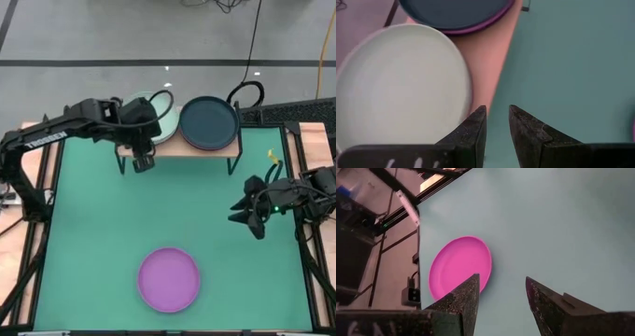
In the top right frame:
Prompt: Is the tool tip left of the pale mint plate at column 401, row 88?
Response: No

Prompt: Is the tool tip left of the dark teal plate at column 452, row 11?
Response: No

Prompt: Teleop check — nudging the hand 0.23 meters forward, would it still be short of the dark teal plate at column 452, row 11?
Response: No

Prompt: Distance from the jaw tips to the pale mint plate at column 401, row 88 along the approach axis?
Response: 4.7 inches or so.

